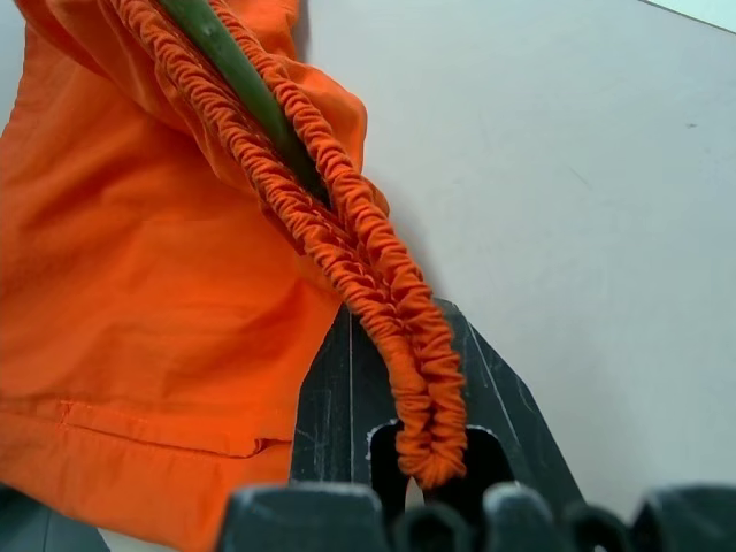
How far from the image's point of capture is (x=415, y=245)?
0.200m

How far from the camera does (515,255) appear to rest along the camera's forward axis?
19.2cm

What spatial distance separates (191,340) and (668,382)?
0.169 meters

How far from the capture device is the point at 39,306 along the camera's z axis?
0.582ft

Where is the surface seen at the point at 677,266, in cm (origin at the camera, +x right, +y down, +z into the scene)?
(12.7, -0.3, 18.3)

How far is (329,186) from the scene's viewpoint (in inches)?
2.73

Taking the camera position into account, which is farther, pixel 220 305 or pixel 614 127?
pixel 614 127

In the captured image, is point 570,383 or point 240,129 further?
point 570,383

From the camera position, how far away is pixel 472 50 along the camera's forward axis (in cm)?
25.6

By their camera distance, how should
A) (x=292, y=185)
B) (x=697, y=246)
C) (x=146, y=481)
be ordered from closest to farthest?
(x=292, y=185)
(x=146, y=481)
(x=697, y=246)

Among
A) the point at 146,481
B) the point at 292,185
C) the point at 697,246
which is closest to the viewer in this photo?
the point at 292,185

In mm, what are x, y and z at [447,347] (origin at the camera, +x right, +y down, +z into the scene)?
(12, 11, 65)

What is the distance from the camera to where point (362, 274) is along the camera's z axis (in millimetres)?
66

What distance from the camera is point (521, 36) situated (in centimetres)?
25.7

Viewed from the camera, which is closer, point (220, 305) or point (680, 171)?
point (220, 305)

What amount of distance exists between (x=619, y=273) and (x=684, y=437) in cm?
6.4

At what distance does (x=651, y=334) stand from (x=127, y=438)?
0.192 m

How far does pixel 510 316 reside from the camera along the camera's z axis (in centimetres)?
18.0

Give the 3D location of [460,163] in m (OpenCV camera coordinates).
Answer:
(0.046, -0.053, 0.218)

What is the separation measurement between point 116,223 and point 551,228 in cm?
18.2

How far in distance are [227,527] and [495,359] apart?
4.1 cm

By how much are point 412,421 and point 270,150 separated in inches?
1.83

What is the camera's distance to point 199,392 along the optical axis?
0.152 meters
